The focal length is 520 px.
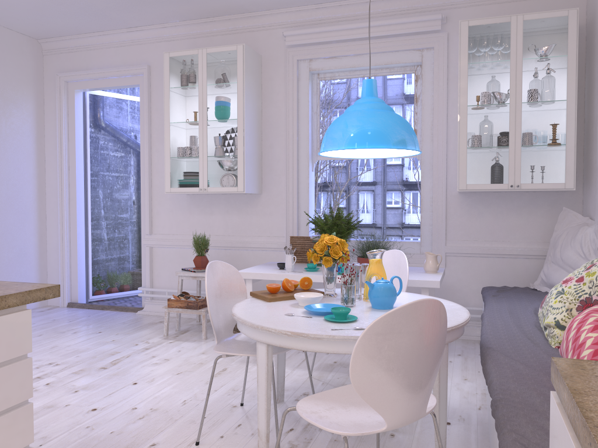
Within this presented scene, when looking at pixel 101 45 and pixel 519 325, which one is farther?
pixel 101 45

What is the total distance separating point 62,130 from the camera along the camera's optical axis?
5.64m

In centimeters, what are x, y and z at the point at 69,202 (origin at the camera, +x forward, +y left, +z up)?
(572, 254, 24)

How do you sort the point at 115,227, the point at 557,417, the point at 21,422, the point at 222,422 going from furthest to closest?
the point at 115,227 > the point at 222,422 > the point at 21,422 > the point at 557,417

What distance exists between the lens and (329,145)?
8.94 feet

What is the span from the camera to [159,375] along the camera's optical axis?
3.42 m

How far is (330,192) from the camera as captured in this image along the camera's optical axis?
26.9ft

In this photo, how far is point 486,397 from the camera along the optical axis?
2.96m

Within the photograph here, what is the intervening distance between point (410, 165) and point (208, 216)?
3.77 m

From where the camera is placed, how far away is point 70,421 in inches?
106

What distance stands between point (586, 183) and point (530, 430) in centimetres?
311

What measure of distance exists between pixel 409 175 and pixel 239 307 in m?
5.72

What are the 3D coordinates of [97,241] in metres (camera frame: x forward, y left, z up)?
(5.98, 2.33, -0.20)

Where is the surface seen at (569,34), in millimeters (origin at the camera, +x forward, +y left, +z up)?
(3736, -1949, 1367)

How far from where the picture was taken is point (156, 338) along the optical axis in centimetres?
438

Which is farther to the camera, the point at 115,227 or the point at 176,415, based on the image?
the point at 115,227

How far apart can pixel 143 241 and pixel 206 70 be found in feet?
6.17

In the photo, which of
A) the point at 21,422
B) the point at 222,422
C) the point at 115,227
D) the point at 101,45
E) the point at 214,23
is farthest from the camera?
the point at 115,227

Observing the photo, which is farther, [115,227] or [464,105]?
[115,227]

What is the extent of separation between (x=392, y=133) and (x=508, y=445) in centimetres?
161

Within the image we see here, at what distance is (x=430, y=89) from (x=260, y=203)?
185 centimetres

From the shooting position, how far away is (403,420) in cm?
160

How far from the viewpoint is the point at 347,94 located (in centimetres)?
481
